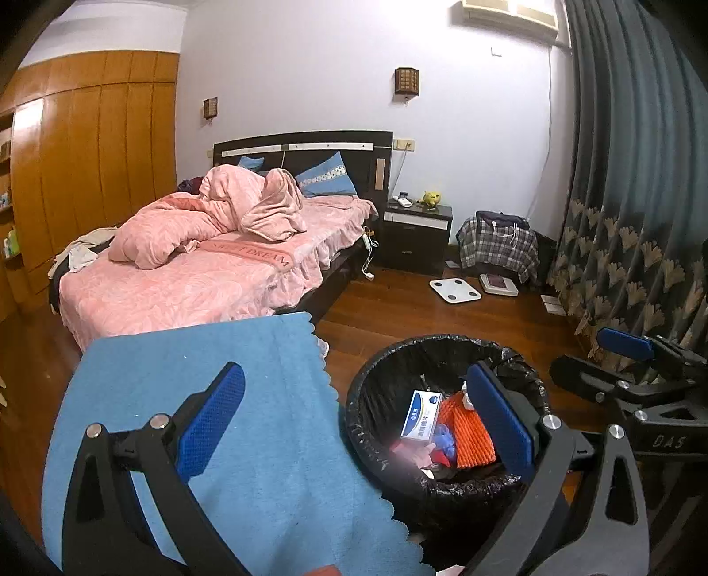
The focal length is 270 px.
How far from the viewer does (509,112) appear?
5.028ft

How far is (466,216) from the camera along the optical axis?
202.2 centimetres

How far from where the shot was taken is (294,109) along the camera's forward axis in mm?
2045

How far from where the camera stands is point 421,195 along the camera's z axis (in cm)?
207.5

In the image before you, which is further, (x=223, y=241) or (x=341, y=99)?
(x=341, y=99)

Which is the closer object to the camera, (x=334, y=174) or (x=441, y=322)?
(x=441, y=322)

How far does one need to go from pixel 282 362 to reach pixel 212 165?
9.625ft

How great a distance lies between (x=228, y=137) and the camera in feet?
7.751

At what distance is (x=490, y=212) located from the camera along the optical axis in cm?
190.4

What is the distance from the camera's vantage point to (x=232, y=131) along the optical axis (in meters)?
2.318

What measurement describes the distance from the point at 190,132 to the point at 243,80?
996 millimetres

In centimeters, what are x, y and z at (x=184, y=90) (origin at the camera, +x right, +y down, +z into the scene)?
(-219.1, -256.8, 221.5)

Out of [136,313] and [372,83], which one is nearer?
[136,313]

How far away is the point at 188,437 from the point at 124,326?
78.9cm

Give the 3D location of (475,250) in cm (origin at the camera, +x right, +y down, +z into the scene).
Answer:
(87.3, -30.2, 185.5)

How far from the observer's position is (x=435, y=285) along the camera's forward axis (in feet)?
5.978

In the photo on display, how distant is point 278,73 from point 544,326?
305.1 cm

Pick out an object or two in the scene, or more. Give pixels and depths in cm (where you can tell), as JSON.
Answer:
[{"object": "dark nightstand", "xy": [416, 235], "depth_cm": 185.9}, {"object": "curtain", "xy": [642, 200]}, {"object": "black liner", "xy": [381, 381], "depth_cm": 46.2}, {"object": "plaid-covered stool", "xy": [500, 248], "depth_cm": 179.6}]
